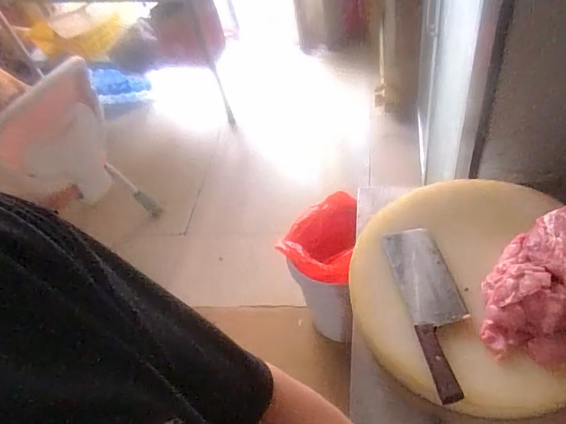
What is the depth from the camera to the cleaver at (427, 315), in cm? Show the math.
Opposite edges: (398, 232), (462, 399)
Physical size across the line of sight: about 27.1 cm
Apparent size = sqrt((462 - 398)^2 + (399 - 232)^2) = 179 px
Focal length: about 450 px
Distance = focal length * physical size / apparent size = 450 * 27.1 / 179 = 68.1 cm
